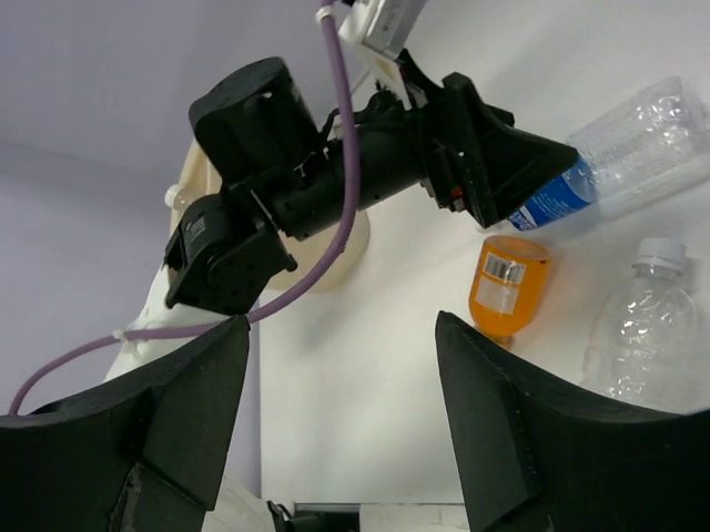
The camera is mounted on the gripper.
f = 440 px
The range from the camera to the surface at (668, 263) is 34.4 cm.
Between the surface at (632, 142) and the surface at (372, 263), the one lying at greater depth is the surface at (372, 263).
Comparing the surface at (527, 112) and the surface at (394, 328), the more distant object is the surface at (394, 328).
The distance from the camera to the surface at (401, 34) is 25.2 cm.
A straight line from the surface at (476, 390) to the surface at (632, 142) would be 38.1 cm long.
In camera coordinates, the surface at (476, 390) has a depth of 10.3 cm.
